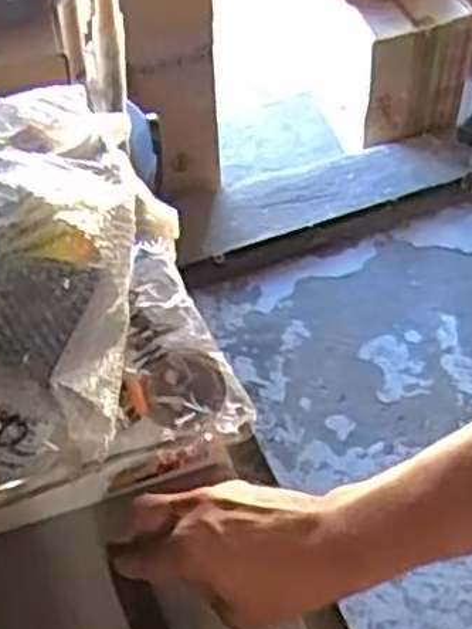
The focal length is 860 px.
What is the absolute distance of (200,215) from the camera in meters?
1.821

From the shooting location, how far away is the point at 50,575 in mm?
647

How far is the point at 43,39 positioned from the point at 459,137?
149.1 cm

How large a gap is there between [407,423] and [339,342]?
20.7 centimetres

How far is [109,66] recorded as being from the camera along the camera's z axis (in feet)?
3.517

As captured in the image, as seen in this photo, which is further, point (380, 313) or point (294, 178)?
point (294, 178)

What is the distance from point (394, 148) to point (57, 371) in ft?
5.312

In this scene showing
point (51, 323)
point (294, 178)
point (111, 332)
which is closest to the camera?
point (51, 323)

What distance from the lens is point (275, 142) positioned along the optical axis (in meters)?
2.244

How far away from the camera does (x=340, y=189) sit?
1.925 metres

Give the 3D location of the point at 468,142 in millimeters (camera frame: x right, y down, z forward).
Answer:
(551, -413, 2070)

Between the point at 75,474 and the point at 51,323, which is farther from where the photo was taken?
the point at 75,474

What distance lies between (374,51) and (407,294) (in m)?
0.561

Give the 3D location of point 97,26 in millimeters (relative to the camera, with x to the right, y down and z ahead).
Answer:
(-172, -357, 1032)

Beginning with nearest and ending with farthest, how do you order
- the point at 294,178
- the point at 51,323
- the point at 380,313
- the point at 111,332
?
the point at 51,323 < the point at 111,332 < the point at 380,313 < the point at 294,178

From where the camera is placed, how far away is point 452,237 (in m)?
1.864

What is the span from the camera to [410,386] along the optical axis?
163.7 cm

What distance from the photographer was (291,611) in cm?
52.0

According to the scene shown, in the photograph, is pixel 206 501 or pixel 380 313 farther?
pixel 380 313

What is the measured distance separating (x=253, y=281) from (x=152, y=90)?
447 millimetres

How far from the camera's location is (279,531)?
0.522 m

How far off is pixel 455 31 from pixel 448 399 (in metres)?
0.778

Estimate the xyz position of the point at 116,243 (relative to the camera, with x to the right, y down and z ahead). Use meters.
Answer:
(-0.081, -0.049, 0.575)
